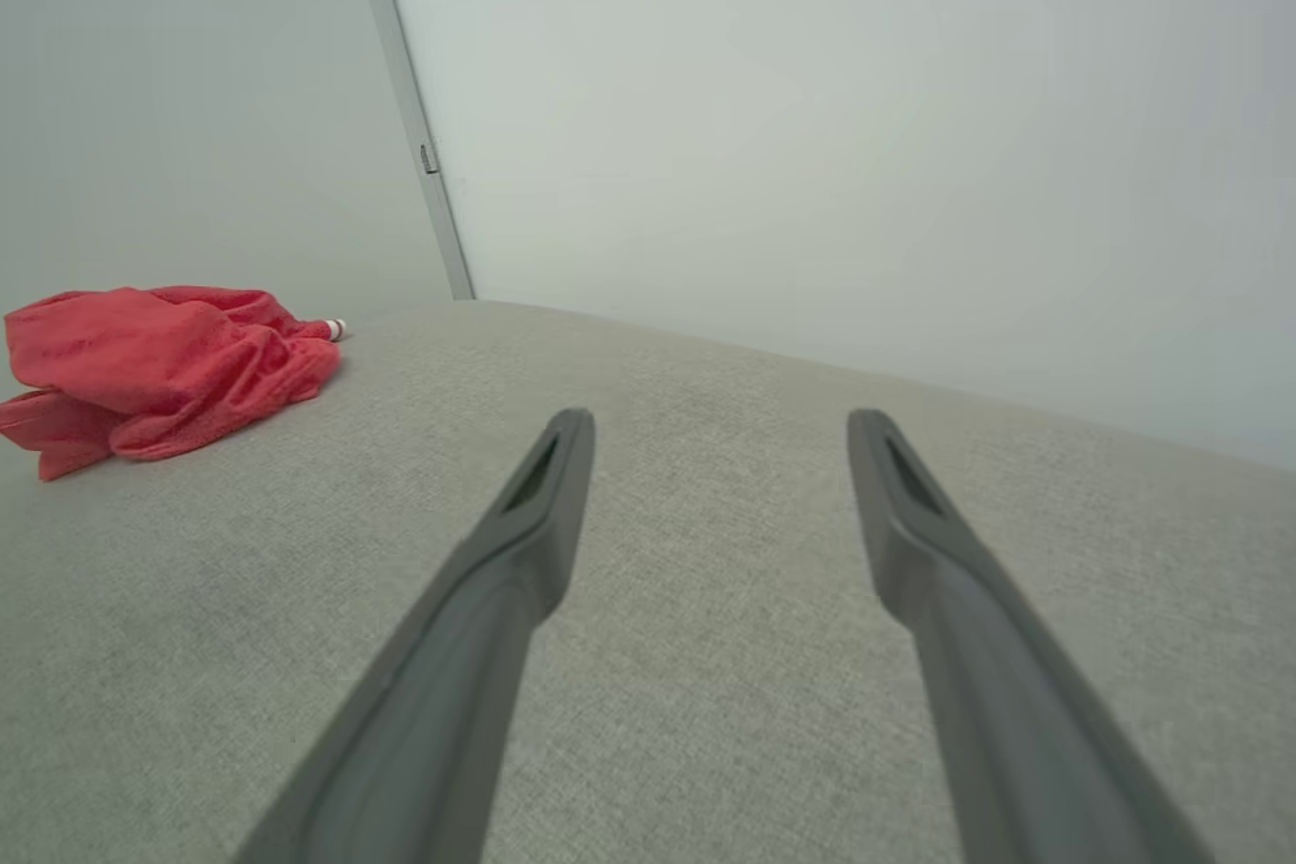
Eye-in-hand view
longest extent of the garment @ (158, 366):
21.0 centimeters
the garment @ (158, 366) distance to camera:
36.1 centimeters
